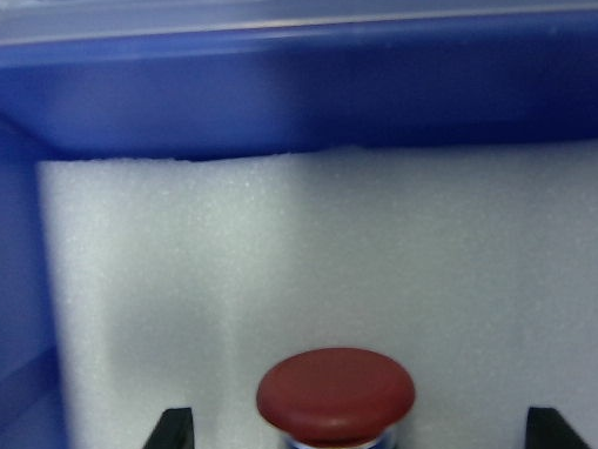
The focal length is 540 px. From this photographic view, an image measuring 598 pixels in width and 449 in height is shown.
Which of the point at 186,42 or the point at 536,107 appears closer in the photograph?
the point at 186,42

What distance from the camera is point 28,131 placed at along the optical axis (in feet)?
0.46

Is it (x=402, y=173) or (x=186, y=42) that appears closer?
(x=186, y=42)

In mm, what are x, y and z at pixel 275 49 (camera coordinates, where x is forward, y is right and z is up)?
(110, -5, 35)

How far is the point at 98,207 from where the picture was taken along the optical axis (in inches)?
5.94

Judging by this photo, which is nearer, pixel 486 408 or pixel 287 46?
pixel 287 46

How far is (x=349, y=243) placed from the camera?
5.86 inches

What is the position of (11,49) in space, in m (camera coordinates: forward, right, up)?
(0.112, -0.058, 0.035)

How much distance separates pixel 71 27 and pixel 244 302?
0.262ft

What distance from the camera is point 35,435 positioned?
0.15 metres

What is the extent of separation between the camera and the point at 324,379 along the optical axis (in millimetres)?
132

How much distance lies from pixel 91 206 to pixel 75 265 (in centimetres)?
1.7

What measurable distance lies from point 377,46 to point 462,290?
0.239 feet

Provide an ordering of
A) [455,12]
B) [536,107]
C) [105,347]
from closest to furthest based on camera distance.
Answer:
[455,12], [536,107], [105,347]

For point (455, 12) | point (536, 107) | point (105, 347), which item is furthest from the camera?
point (105, 347)

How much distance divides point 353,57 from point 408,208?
49 millimetres

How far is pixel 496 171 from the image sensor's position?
0.14 meters

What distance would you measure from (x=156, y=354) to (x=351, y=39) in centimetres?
10.1

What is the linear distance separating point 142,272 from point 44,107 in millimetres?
49

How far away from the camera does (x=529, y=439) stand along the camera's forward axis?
14.1cm

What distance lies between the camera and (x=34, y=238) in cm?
14.8

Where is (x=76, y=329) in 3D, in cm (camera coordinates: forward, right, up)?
(15.5, -6.2, -2.9)

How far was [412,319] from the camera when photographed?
0.15 meters
